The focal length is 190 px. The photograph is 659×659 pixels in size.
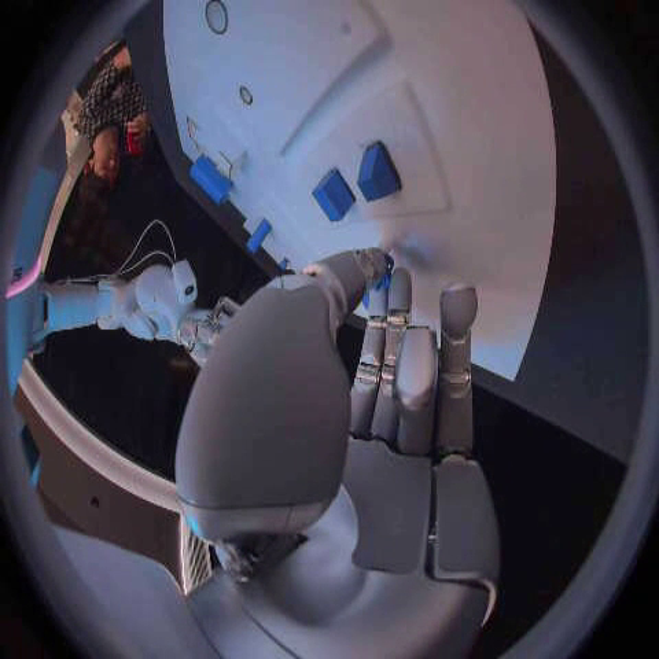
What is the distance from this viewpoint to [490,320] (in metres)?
0.112

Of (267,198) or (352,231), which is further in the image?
(267,198)

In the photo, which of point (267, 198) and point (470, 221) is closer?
point (470, 221)

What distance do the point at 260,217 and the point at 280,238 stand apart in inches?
1.84

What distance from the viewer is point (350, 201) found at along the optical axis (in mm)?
110

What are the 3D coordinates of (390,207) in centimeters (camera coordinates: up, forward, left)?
(5.9, 10.0, -3.6)

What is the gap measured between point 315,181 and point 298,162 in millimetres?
18

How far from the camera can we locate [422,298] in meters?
0.156

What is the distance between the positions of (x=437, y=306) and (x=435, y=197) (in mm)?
92

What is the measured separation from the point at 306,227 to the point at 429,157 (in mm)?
152

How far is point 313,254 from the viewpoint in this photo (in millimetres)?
235

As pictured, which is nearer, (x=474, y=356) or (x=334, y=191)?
(x=334, y=191)

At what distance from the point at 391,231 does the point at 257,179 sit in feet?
0.527

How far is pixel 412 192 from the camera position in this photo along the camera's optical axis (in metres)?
0.083

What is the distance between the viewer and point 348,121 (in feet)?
0.236

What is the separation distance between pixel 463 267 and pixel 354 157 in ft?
0.280

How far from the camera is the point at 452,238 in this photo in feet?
0.295

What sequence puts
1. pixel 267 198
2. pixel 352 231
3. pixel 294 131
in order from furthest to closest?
pixel 267 198
pixel 352 231
pixel 294 131

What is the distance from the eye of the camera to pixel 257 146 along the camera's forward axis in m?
0.129

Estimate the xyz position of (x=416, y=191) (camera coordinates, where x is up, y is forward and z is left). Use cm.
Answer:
(5.8, 8.1, -4.4)

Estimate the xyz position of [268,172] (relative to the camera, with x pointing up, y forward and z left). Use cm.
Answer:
(12.5, 15.3, 6.3)

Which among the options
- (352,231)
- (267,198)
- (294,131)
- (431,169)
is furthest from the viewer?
(267,198)

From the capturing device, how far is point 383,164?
74 mm
